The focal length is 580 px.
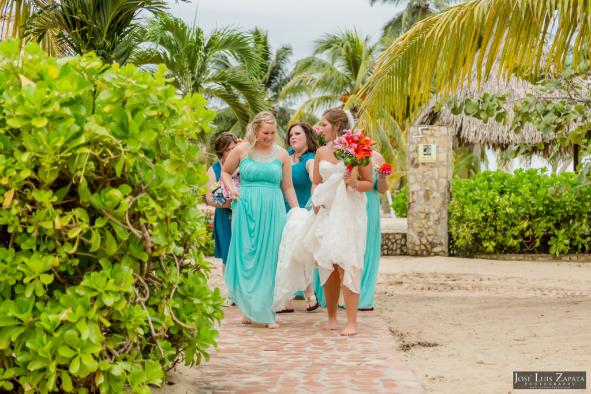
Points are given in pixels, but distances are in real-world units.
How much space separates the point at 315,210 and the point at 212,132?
24.8 metres

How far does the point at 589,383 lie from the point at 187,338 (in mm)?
2469

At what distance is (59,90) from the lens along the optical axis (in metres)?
2.42

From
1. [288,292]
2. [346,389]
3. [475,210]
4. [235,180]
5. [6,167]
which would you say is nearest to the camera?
[6,167]

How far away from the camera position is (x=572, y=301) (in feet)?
22.4

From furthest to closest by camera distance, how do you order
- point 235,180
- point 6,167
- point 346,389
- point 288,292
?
1. point 235,180
2. point 288,292
3. point 346,389
4. point 6,167

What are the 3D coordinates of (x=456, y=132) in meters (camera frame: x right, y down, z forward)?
(4.00, -1.59, 14.29)

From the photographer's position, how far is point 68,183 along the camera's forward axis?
2650 millimetres

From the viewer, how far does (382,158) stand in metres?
6.09

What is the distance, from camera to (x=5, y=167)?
2406mm

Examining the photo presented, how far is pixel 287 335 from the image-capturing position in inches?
202

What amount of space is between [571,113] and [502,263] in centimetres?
628

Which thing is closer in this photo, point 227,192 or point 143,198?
point 143,198

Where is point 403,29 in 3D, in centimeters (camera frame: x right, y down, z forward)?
(592, -919, 3150)

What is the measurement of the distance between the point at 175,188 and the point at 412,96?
466cm

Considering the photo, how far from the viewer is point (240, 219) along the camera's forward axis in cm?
552

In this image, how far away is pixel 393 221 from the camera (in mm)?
18797

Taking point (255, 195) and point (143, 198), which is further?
point (255, 195)

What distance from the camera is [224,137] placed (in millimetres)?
7156

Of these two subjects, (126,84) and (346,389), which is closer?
(126,84)

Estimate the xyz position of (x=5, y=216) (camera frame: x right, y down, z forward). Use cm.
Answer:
(-123, 8, 244)

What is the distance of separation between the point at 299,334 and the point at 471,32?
350 cm

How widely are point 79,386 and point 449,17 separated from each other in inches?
208
